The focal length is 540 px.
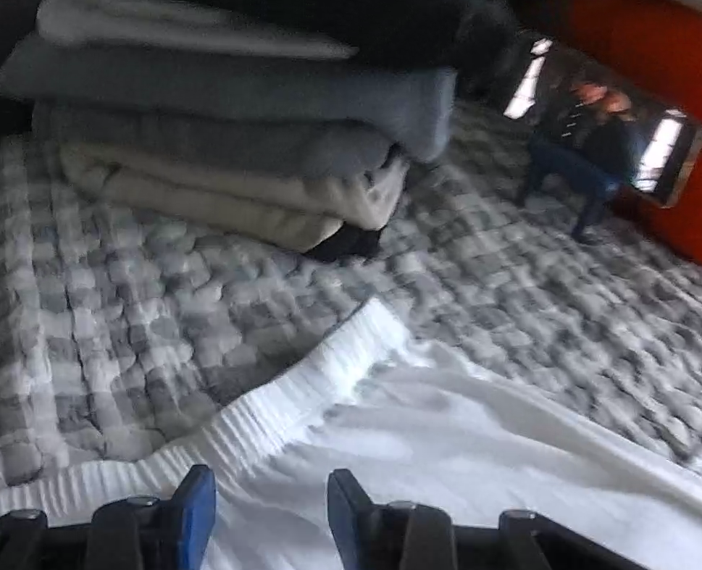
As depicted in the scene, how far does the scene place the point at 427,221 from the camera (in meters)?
0.35

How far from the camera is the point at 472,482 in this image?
0.18 meters

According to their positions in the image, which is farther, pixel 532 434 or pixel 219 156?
pixel 219 156

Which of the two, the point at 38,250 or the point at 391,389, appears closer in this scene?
the point at 391,389

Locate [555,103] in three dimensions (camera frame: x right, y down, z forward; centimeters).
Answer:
(15.8, -14.0, 37.6)

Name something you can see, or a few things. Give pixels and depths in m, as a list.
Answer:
- white garment (469,447): 0.197 m

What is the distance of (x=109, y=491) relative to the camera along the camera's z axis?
150 mm

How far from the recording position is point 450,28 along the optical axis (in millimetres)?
178

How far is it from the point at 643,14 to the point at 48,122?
0.49 metres

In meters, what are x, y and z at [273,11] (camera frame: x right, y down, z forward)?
(-0.027, -0.109, 0.193)

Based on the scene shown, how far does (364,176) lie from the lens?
0.28 meters

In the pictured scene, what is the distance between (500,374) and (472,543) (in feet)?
0.58

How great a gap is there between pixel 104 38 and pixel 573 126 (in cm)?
32.0

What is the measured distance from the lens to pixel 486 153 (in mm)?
456

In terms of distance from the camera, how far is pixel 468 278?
31.3 cm

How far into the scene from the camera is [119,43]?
23.7 centimetres

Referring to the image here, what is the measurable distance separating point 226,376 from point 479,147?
336 mm

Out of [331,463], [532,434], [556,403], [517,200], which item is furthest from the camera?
[517,200]
